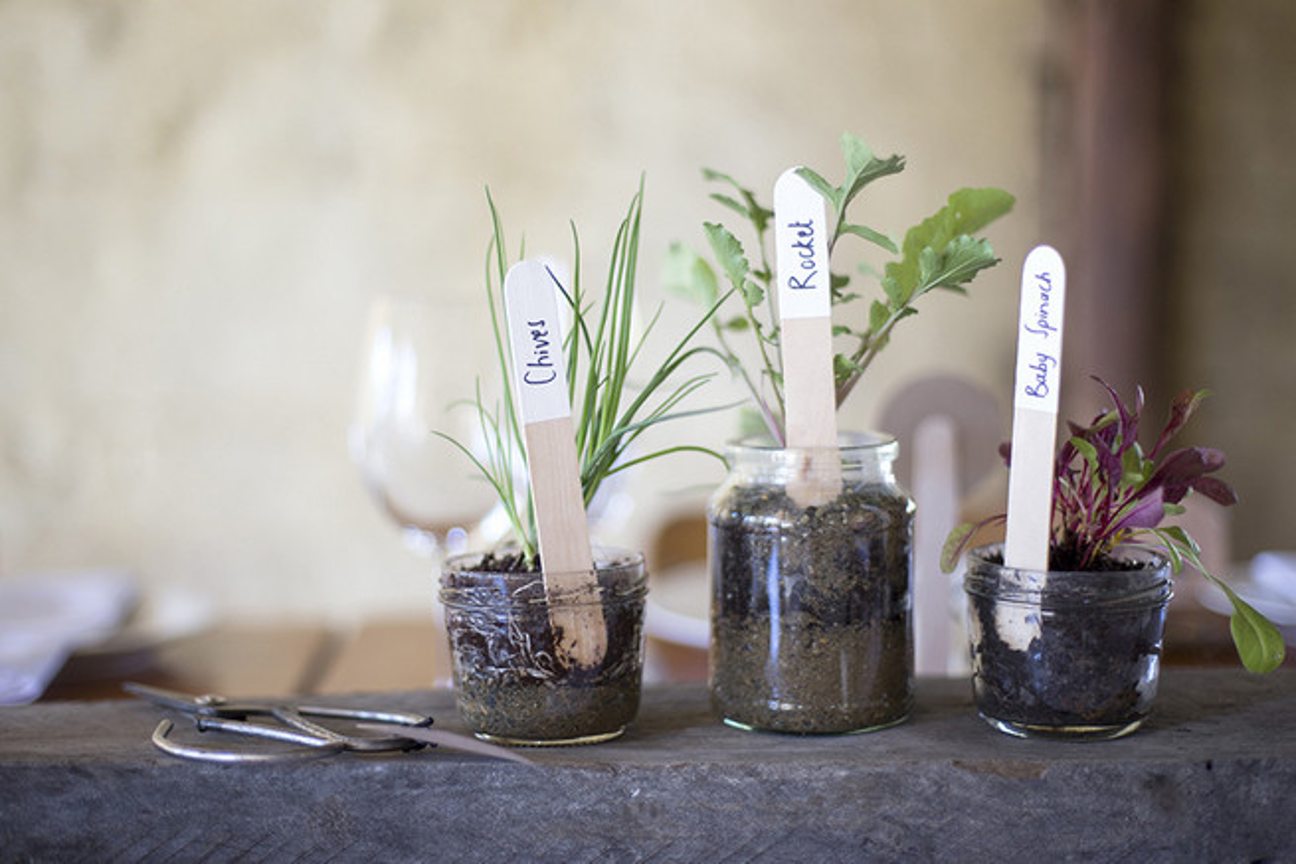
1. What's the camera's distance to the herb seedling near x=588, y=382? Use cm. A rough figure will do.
approximately 69 centimeters
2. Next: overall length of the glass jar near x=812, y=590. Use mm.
approximately 98 millimeters
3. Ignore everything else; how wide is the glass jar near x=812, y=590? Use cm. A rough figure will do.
approximately 7 centimeters
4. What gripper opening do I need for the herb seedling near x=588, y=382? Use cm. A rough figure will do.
approximately 9 centimeters
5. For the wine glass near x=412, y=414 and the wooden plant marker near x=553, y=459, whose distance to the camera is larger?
the wine glass
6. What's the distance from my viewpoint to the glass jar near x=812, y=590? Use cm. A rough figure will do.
approximately 66 centimeters
